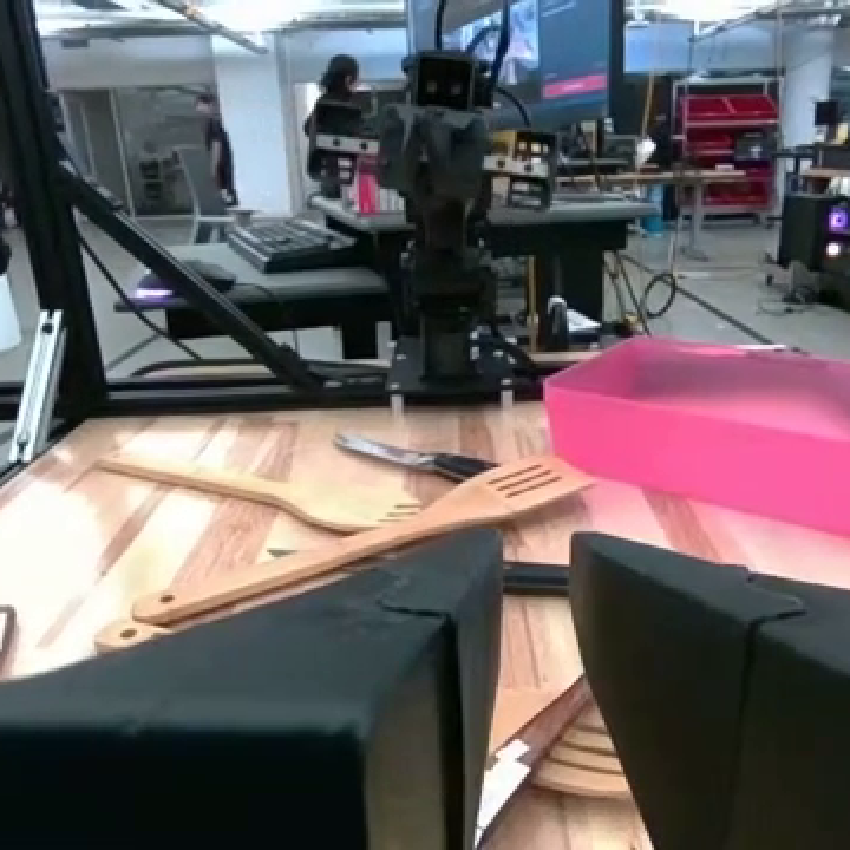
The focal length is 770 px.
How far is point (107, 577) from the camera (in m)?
0.47
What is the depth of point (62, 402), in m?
0.75
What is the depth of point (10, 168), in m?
0.68
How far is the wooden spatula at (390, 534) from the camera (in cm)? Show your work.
Physical size ~ 30.4 cm
Opposite edges: (151, 622), (572, 468)
Size in pixels = sqrt((572 - 151)**2 + (622 - 468)**2) = 448 px
Distance from the camera = focal length * physical size / size in pixels = 770 * 30.4 / 448 = 52.2 cm
